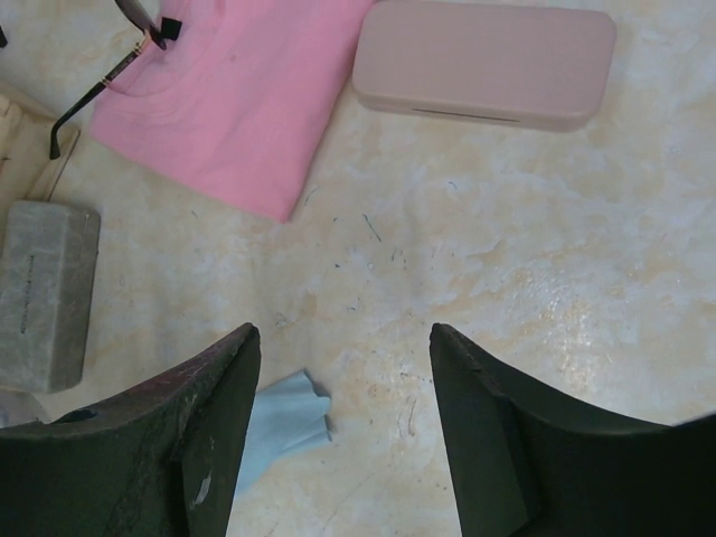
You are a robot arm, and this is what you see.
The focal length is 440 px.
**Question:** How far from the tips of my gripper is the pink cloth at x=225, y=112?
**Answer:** 10.0 inches

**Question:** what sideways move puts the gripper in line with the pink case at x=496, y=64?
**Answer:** 3.7 inches to the right

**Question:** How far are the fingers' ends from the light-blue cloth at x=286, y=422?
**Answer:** 8.5 inches

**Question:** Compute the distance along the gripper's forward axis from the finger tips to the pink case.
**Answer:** 8.0 inches

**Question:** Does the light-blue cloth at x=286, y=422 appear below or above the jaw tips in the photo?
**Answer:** below

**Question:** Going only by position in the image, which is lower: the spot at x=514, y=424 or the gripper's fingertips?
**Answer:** the spot at x=514, y=424

